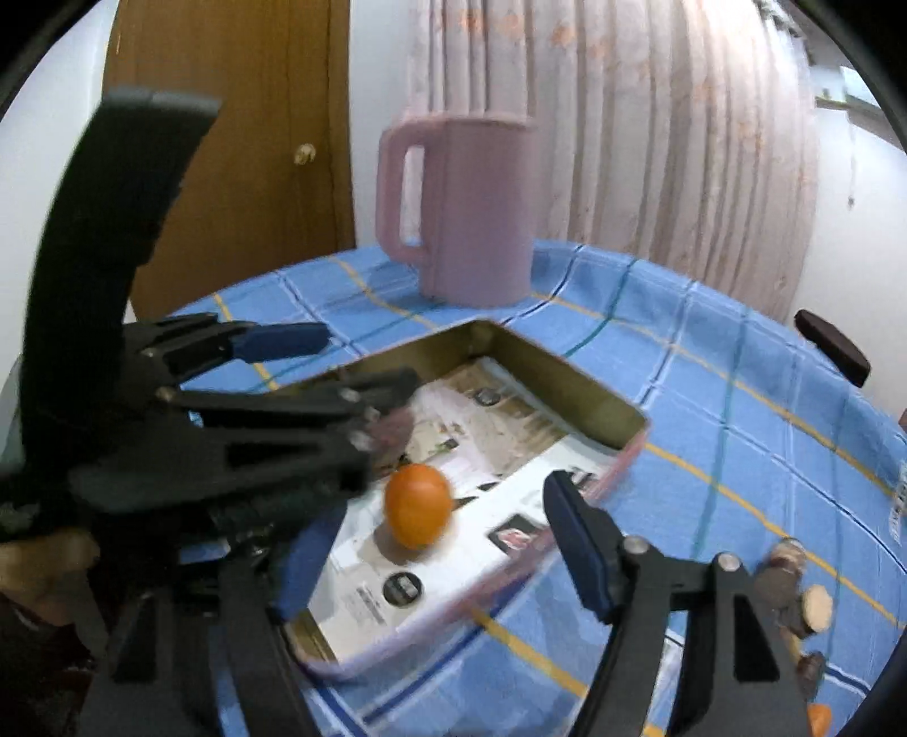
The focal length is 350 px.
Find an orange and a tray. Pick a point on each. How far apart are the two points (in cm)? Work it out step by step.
Orange: at (418, 513), depth ≈ 14.7 cm
Tray: at (567, 369), depth ≈ 20.9 cm
Difference across the image ≈ 11.2 cm
Depth difference = 20.9 - 14.7 = 6.2 cm
Straight-line distance = √(difference across the image² + depth difference²) = √(11.2² + 6.2²) = 12.8 cm
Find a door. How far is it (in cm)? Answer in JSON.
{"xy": [238, 142], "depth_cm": 65.1}
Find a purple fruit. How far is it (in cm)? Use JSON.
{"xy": [397, 426], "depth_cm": 18.0}
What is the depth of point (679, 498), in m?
0.17
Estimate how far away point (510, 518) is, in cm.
17.2
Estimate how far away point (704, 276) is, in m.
1.15
